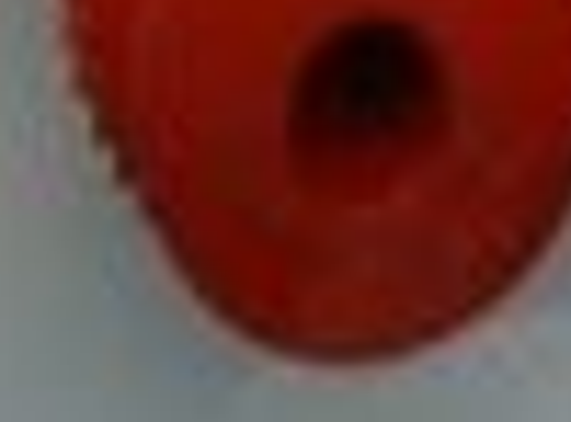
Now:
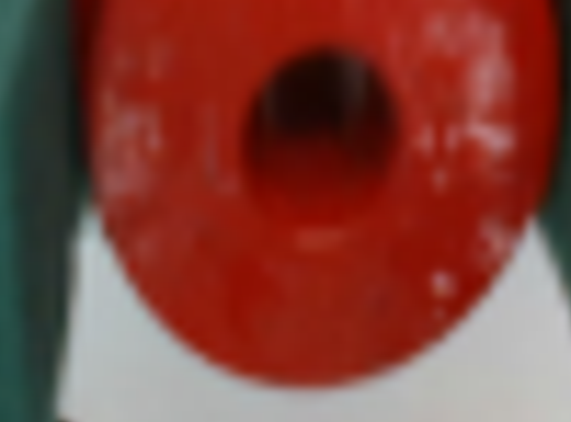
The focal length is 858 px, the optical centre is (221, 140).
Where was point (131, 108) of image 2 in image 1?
moved
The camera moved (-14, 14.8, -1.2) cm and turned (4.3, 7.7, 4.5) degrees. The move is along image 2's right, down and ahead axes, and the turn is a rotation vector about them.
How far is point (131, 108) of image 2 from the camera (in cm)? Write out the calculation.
Match in image 1: it moved, so can't triangulate
Depth by eye ~ 8.9 cm
